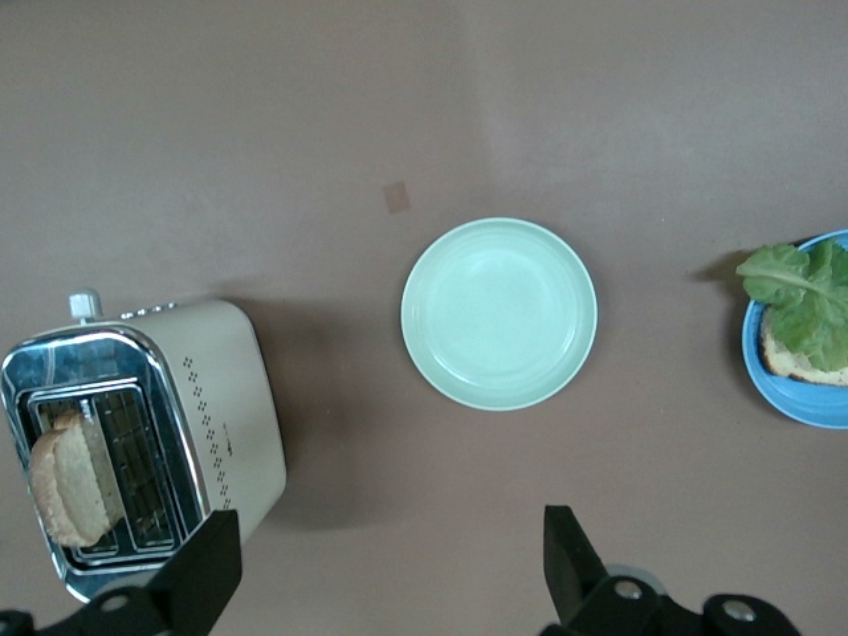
the pale mint-green plate at <498, 305> side relative to gripper (left/right): right
the bread slice at <72, 476> left/right from fingers: 26.7 cm to the left
TCP approach offset of the bread slice at <72, 476>: 22.5 cm
up/down move to align with the pale mint-green plate at <498, 305> (tool frame): 4.8 cm up
